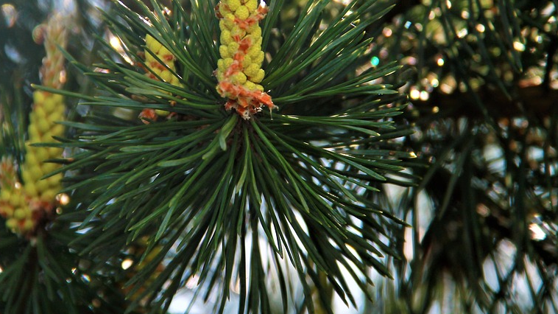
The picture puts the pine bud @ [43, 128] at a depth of 236 millimeters.
